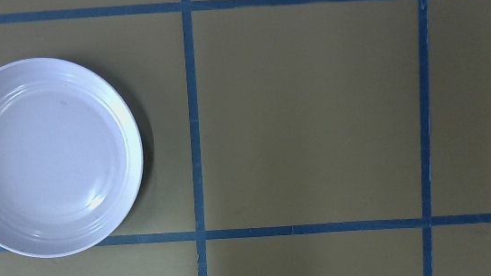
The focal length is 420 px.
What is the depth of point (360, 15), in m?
0.428
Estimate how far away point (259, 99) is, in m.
0.435
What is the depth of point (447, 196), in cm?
44.0
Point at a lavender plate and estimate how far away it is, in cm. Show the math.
Position in the image: (45, 157)
Edge pixels: (44, 58), (44, 257)
Span in pixels = 257 - 58 = 199 px
Physical span ≈ 19.8 cm
Depth = focal length · physical span / span in pixels = 420 · 19.8 / 199 = 41.8 cm
